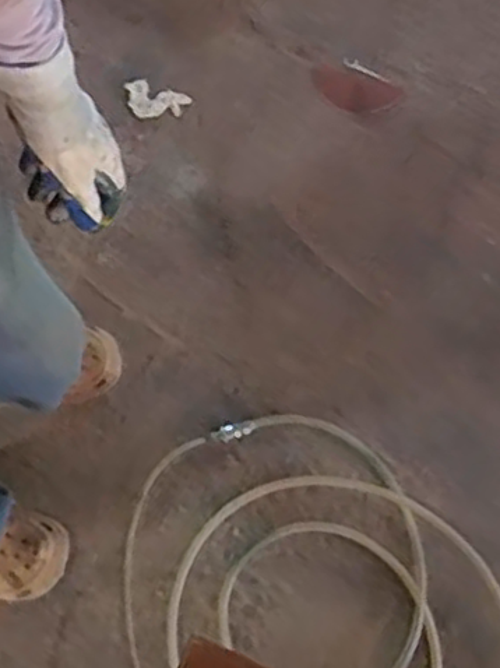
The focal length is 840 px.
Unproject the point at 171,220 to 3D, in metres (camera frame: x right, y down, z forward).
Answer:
(-0.131, -0.189, 1.377)

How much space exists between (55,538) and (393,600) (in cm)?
48.9

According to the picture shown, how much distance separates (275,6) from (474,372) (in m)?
0.729

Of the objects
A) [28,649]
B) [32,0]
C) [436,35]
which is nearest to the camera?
[32,0]

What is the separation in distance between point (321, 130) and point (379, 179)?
13.0 centimetres

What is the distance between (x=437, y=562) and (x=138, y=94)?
87.4 cm

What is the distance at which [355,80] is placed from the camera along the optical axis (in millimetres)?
1455

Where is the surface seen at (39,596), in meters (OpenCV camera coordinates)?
(-0.289, 0.355, 1.184)

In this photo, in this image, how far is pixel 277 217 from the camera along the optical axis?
1392 mm

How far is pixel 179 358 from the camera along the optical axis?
51.81 inches

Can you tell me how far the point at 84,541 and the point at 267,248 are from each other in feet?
1.744

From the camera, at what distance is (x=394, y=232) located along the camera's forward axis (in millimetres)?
1399

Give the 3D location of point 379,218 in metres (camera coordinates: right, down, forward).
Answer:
(0.214, -0.193, 1.405)

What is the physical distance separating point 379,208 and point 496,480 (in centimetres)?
46.0

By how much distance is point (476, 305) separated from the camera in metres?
1.381

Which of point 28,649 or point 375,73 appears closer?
point 28,649

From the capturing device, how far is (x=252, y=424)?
4.252 feet

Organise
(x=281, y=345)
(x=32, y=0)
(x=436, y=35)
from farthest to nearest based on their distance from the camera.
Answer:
(x=436, y=35), (x=281, y=345), (x=32, y=0)

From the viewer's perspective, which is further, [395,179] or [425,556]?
[395,179]

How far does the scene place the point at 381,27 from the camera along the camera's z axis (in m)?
1.487

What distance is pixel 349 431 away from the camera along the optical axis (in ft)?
4.313

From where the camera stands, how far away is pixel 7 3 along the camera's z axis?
0.454 meters
